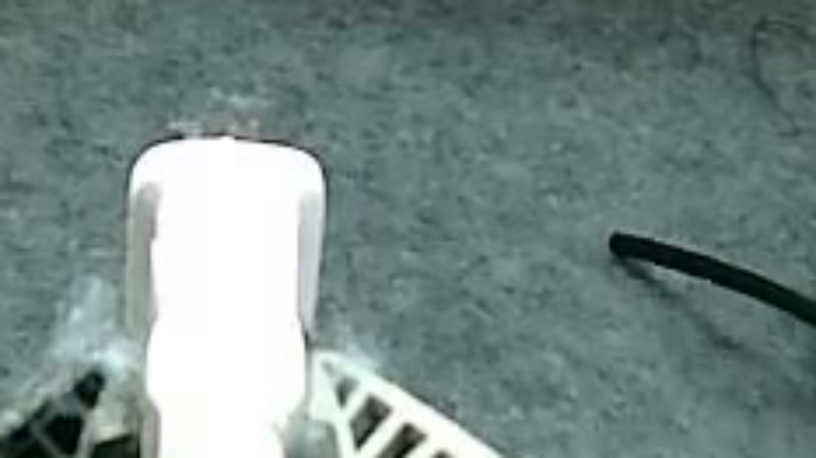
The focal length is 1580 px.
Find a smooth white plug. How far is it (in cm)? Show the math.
Pixel: (229, 211)
Opposite edges: (146, 391), (304, 401)
Size in the image = √((304 - 146)² + (401 - 391)²) = 158 px
Real size ≈ 1.2 cm
Distance from the camera = focal length × real size / size in the image = 1580 × 1.2 / 158 = 12.0 cm
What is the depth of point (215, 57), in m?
0.292
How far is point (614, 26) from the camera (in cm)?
32.7
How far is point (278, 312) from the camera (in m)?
0.127
